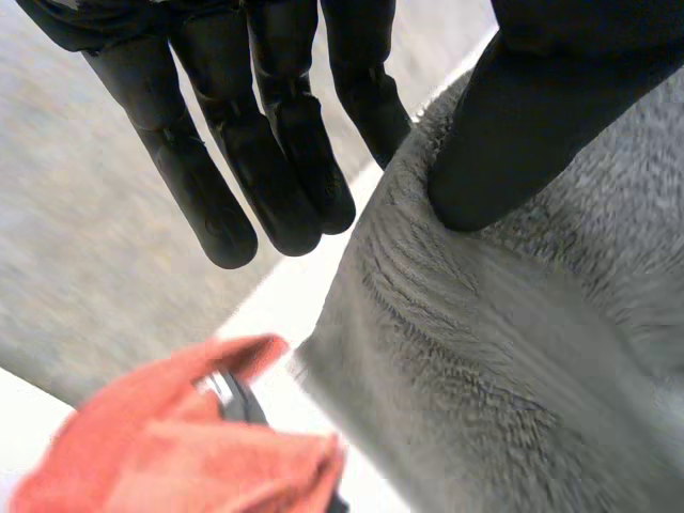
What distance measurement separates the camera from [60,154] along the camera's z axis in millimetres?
567

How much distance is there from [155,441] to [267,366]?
0.149 m

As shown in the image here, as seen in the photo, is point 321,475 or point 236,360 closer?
point 321,475

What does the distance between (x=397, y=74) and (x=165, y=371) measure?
591 millimetres

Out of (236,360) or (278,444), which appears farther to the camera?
(236,360)

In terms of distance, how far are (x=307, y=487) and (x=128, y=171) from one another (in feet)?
1.700

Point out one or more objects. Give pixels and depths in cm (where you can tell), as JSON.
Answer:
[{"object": "orange cloth", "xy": [183, 450], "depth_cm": 32.4}, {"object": "grey towel", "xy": [502, 354]}]

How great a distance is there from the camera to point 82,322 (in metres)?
0.620

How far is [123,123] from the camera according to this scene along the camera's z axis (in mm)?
587

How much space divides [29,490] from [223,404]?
0.538 feet

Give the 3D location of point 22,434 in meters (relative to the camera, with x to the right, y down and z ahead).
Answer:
(-0.415, 0.227, 0.540)

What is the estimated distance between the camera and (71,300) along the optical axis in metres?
0.608

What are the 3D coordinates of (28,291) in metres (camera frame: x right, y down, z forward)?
(-0.444, 0.044, 0.586)

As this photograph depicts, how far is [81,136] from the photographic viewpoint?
1.877 ft

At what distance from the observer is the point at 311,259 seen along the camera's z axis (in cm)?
62.0

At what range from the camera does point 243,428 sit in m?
0.327

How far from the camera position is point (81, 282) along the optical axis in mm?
608

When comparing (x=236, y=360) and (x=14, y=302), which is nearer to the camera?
(x=236, y=360)
